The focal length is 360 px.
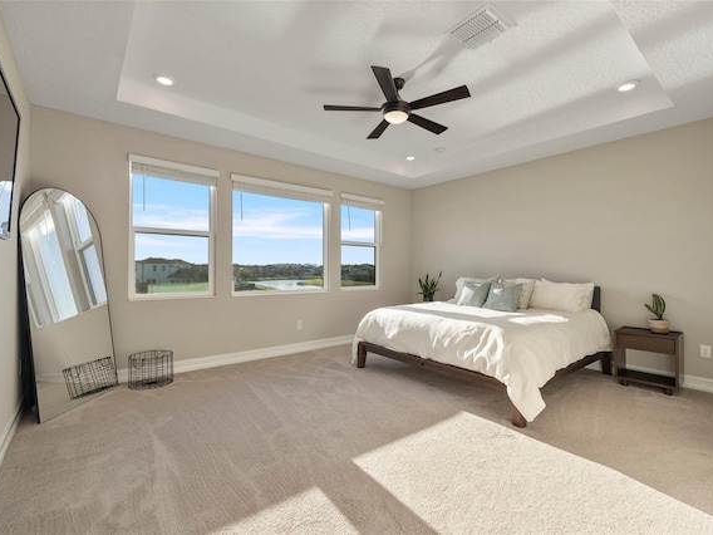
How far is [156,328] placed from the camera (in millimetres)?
3731

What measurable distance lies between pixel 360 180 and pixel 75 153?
3336 mm

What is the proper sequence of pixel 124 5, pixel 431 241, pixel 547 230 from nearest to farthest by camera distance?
pixel 124 5 → pixel 547 230 → pixel 431 241

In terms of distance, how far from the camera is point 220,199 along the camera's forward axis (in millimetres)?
4138

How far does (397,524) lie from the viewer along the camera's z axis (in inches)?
62.7

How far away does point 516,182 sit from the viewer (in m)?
4.70

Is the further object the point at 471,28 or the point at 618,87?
the point at 618,87

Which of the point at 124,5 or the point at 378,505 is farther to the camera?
the point at 124,5

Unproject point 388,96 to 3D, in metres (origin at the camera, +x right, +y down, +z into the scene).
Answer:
(0.24, -1.27, 2.69)

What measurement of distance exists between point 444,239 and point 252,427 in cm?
404

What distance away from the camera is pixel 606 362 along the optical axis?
3761 millimetres

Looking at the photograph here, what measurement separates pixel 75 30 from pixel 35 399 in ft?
8.27

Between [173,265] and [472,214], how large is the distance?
12.9 feet

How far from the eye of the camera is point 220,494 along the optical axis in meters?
1.82

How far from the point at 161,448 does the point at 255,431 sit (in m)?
0.56

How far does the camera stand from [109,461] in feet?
6.97

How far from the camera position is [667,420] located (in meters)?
2.59

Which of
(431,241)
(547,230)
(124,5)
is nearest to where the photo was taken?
(124,5)

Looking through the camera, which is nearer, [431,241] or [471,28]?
[471,28]

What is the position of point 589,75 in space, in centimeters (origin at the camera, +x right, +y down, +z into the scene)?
(187, -153, 286)

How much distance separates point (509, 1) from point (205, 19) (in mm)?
1847

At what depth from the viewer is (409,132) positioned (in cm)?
413

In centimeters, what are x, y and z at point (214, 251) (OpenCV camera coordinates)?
(-160, -18, 415)
